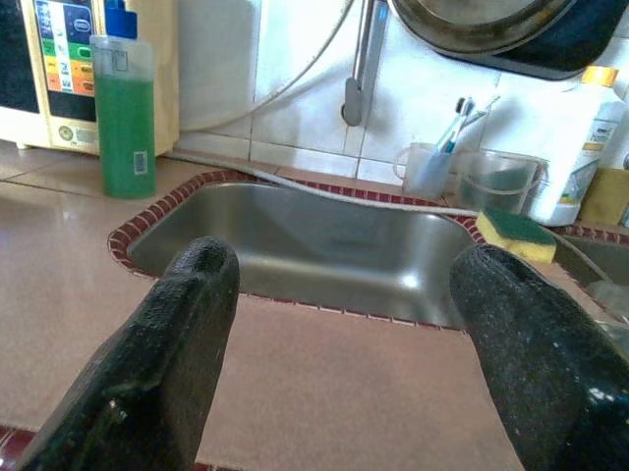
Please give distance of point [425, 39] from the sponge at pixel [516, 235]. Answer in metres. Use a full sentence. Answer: The segment joining point [425, 39] and the sponge at pixel [516, 235] has a length of 0.308 meters.
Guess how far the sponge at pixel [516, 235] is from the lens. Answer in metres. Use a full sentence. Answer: The estimated depth of the sponge at pixel [516, 235] from the camera is 0.471 meters.
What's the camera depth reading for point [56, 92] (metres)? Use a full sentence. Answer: Point [56, 92] has a depth from the camera of 0.490 meters.
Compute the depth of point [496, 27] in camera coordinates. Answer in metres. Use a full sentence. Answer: Point [496, 27] is at a depth of 0.517 meters.
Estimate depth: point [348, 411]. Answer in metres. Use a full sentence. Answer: From the viewpoint of this photo, point [348, 411] is 0.225 meters away.
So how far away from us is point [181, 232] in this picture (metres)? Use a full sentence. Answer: The camera is separated from point [181, 232] by 0.503 meters.
